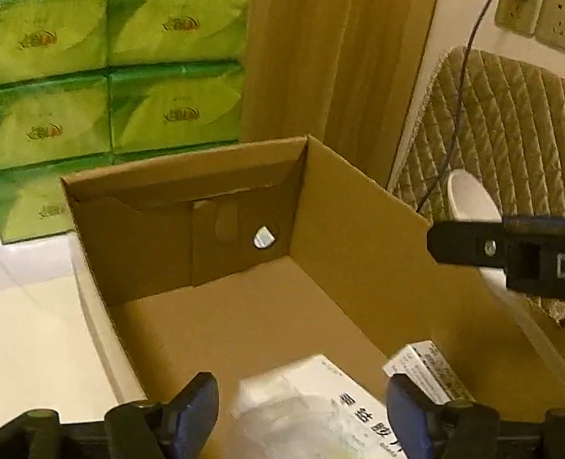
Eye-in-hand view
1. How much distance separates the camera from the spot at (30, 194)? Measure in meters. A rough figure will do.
Somewhere near 0.42 m.
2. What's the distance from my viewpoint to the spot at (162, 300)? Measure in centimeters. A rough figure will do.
Estimated at 40 cm.
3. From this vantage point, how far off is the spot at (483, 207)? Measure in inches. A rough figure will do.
8 in.
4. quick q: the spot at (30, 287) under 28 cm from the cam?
No
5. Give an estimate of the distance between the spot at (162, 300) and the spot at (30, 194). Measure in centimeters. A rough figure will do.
It comes to 18 cm.
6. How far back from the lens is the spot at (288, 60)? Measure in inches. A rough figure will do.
That's 29 in.
